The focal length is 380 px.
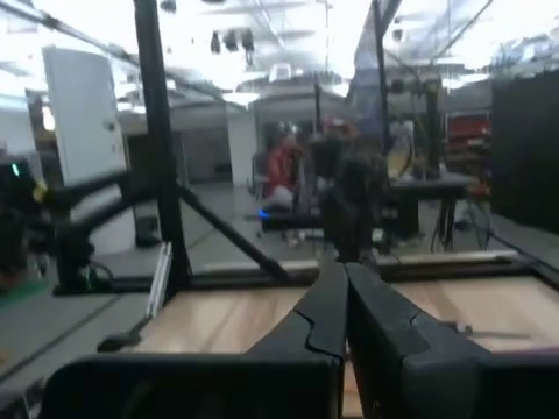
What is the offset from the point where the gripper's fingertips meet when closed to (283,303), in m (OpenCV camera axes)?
(-0.010, 0.157, 0.604)

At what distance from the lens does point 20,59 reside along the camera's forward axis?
4261mm

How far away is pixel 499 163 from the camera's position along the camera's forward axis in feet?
13.907

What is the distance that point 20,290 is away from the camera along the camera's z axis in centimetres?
371.2

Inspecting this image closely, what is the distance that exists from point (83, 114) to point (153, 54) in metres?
3.720

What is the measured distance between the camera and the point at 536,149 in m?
3.695

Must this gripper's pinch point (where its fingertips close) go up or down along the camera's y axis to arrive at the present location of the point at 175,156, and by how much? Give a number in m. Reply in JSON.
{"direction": "up", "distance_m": 0.127}

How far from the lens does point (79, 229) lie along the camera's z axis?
851 millimetres

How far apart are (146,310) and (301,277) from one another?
30.4 cm

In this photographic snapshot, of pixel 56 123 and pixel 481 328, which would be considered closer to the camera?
pixel 481 328

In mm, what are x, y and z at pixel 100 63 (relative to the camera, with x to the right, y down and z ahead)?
(-1828, -1502, 4012)

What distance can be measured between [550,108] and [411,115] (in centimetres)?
287.8

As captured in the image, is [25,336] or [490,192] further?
[490,192]

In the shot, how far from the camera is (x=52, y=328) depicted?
9.321 ft

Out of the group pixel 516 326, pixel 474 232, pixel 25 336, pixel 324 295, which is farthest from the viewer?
pixel 474 232

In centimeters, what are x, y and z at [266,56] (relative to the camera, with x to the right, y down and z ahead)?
(-15.5, -185.9, 460.9)

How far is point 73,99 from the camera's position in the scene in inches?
155.07

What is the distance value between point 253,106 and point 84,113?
6.024 ft

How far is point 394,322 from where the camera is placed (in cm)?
6.7

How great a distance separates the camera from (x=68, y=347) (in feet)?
8.205

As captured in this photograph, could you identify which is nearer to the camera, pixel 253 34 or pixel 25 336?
pixel 25 336

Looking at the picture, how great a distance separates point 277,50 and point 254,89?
0.534 meters

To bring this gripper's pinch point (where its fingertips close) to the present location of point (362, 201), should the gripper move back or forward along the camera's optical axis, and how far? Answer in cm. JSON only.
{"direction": "forward", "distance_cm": 47.9}

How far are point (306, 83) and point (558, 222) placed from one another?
310.1 cm

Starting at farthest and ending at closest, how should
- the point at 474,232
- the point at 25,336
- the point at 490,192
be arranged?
the point at 490,192
the point at 474,232
the point at 25,336

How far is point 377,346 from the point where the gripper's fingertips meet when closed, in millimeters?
38

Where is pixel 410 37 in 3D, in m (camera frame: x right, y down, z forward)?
(1.579, -2.069, 4.426)
